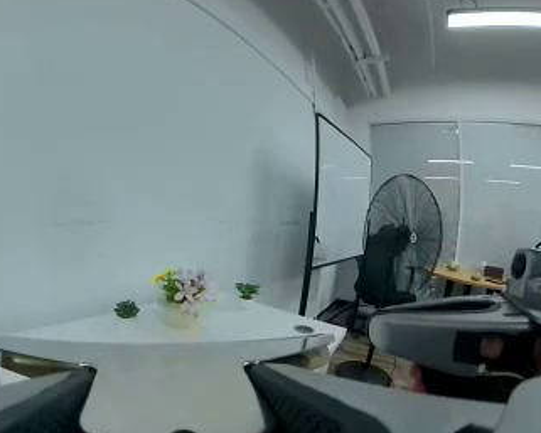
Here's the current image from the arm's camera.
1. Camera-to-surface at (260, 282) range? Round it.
1.6 metres
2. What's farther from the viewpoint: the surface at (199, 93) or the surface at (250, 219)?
The surface at (250, 219)
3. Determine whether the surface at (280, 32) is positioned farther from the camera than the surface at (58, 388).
Yes
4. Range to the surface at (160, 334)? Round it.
0.6 metres
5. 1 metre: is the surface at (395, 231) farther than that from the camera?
Yes
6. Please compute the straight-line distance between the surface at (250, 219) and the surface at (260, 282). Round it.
0.4 metres
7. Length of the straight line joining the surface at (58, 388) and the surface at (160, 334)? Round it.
0.7 metres
